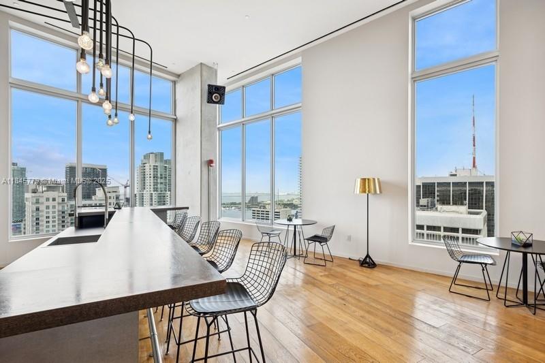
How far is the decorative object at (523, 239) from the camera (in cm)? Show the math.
Edge pixels: (510, 237), (532, 237)
Actual size ≈ 28.3 cm
Apparent size = 532 - 510 = 22 px
Focal length ≈ 240 px
Distance = focal length * actual size / apparent size = 240 * 28.3 / 22 = 308.7 cm
